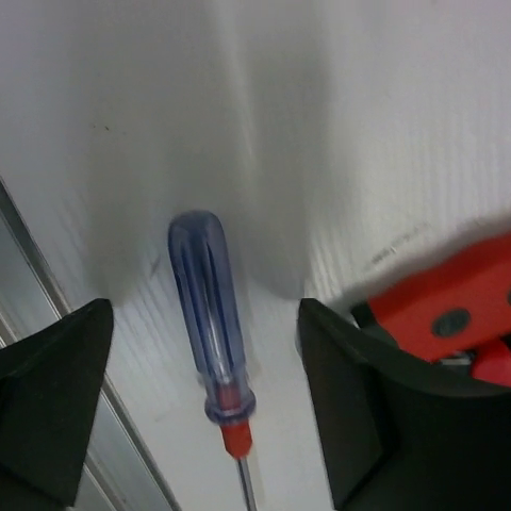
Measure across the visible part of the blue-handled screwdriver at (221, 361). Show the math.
True size ≈ 1.8 cm
Opposite edges: (195, 366), (244, 357)
Size in pixels = √((244 - 195)² + (366 - 357)²) = 50 px
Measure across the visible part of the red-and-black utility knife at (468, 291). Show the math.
True size ≈ 3.4 cm
Opposite edges: (452, 256), (490, 340)
Size in pixels = √((490 - 452)² + (340 - 256)²) = 92 px
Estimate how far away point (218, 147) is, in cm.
12.9
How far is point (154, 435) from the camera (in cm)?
18.0
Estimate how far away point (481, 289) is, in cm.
13.9
